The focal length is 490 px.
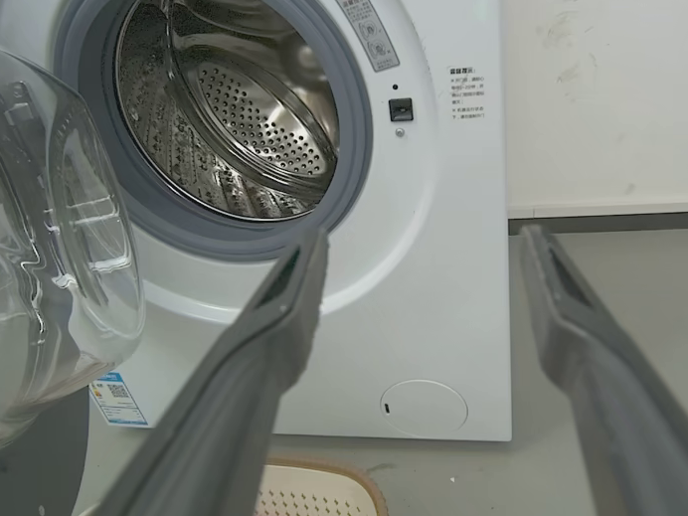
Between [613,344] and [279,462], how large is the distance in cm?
54.8

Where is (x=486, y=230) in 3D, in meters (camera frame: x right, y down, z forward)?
(0.144, -0.029, 0.487)

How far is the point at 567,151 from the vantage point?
3.286ft

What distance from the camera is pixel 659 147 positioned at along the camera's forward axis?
946 millimetres

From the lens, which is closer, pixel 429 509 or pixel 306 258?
pixel 306 258

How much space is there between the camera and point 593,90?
0.92m

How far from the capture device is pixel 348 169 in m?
0.51

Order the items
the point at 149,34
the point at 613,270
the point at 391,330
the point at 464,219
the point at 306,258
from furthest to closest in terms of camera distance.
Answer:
1. the point at 613,270
2. the point at 149,34
3. the point at 391,330
4. the point at 464,219
5. the point at 306,258

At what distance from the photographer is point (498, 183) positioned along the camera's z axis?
45.7 cm

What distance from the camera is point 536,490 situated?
62.9cm

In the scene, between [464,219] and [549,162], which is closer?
[464,219]

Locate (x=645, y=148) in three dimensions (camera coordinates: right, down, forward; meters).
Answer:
(0.639, -0.232, 0.954)

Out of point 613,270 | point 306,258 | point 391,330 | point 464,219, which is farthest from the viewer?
point 613,270

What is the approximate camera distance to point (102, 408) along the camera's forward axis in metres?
0.80

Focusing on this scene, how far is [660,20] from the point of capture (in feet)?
2.69

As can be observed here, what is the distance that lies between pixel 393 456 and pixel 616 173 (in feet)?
2.48

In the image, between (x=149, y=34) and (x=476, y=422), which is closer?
(x=476, y=422)

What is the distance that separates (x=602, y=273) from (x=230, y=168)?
2.502 ft

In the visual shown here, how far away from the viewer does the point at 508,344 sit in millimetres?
565

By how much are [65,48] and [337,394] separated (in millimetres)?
505

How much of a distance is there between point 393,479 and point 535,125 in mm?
737

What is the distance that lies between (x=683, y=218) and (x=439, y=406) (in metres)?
0.79

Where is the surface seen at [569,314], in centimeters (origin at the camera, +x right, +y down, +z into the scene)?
(3.8, 1.0, 7.9)
